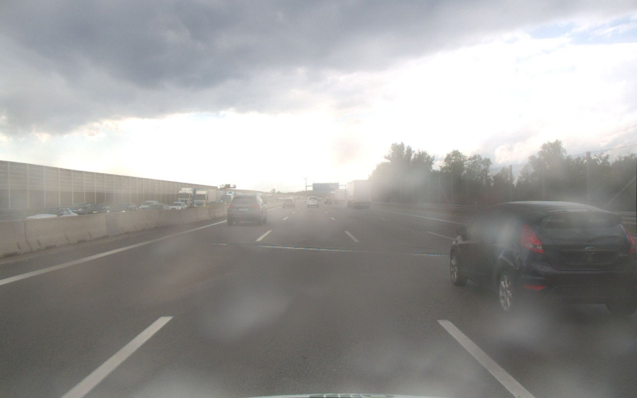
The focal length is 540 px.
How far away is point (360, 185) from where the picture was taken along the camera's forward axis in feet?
250

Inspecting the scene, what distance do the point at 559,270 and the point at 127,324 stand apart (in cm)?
498

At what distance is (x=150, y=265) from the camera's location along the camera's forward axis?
481 inches

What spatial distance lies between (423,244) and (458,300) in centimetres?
999

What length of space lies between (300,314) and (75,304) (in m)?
3.33

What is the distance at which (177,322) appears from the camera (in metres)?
6.66

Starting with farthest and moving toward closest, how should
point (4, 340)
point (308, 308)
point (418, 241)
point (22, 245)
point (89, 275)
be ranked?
point (418, 241), point (22, 245), point (89, 275), point (308, 308), point (4, 340)

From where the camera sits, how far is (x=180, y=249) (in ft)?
52.9

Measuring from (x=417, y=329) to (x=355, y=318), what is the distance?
858 mm

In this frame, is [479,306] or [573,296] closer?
[573,296]

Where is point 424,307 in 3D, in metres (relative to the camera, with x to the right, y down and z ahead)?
(1.43, 1.52, 7.61)

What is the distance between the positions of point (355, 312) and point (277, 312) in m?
1.05

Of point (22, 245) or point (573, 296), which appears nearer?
point (573, 296)

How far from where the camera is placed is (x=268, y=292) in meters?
8.84

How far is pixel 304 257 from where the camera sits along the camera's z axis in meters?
14.0

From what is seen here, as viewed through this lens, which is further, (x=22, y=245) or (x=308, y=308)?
(x=22, y=245)

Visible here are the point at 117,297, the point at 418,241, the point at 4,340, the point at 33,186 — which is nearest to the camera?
the point at 4,340

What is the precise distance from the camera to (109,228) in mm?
19576

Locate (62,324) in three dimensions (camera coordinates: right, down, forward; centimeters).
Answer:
(-317, 149, 651)

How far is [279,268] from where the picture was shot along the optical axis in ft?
38.1

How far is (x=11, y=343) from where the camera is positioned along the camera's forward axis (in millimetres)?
5615

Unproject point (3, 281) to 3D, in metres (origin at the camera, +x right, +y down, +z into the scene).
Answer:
(-5.93, 1.51, 9.91)

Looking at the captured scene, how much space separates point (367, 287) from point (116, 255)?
7.91m
